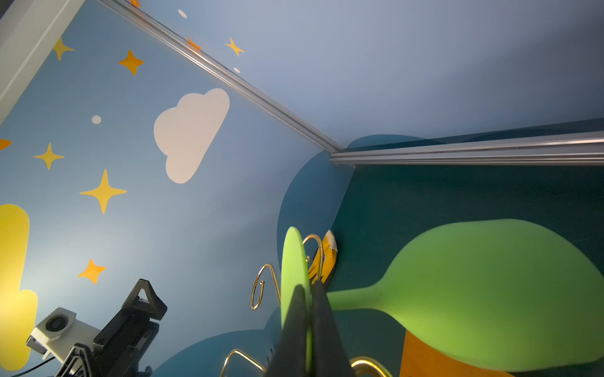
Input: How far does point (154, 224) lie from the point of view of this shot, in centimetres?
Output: 65cm
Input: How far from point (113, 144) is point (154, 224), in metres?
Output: 0.24m
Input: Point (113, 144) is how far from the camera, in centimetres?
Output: 60cm
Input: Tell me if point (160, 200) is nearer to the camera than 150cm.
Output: yep
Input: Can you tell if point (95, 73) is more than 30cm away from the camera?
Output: yep
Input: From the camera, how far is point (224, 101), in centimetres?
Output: 71cm
